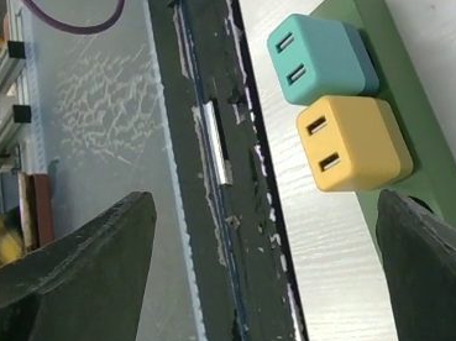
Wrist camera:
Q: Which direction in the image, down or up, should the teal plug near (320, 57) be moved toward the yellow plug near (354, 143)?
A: down
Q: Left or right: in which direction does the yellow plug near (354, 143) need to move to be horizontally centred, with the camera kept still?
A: left
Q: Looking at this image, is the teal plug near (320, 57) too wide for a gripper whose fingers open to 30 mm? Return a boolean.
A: true
